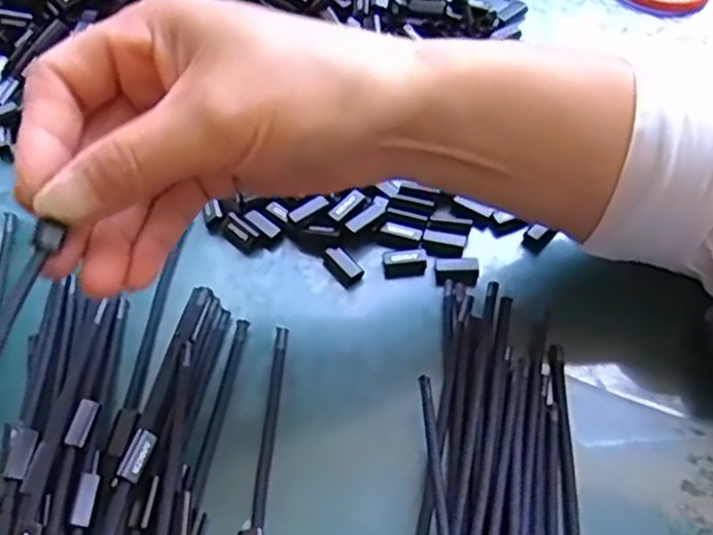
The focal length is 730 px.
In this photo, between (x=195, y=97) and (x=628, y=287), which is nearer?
(x=195, y=97)

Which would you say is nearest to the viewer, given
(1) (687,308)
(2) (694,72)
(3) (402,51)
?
(3) (402,51)

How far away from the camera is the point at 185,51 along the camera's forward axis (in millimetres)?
219

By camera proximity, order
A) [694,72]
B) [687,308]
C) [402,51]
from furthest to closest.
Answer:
[694,72], [687,308], [402,51]

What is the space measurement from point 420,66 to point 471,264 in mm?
118

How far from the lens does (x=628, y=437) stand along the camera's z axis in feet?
0.94

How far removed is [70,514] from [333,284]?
140mm

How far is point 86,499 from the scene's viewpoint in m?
0.26

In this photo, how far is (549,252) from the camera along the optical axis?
0.33 m

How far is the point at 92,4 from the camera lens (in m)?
0.39

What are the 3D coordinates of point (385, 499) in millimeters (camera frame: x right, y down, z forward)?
(11, 89, 280)

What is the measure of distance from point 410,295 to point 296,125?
0.431 ft

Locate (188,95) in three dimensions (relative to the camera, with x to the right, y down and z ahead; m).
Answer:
(-0.048, -0.049, 0.208)

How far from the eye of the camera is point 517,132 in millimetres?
244

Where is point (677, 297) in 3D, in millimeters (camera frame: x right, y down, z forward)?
(133, 13, 307)

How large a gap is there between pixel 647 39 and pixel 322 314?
9.68 inches

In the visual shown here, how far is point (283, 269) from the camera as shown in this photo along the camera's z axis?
33.2 cm

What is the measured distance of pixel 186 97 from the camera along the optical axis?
20.8 cm

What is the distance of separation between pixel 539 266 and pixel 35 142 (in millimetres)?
214

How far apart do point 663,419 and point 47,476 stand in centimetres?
23.6

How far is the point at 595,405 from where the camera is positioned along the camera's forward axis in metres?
0.30

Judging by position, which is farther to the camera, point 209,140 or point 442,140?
point 442,140

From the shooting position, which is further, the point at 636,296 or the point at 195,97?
the point at 636,296
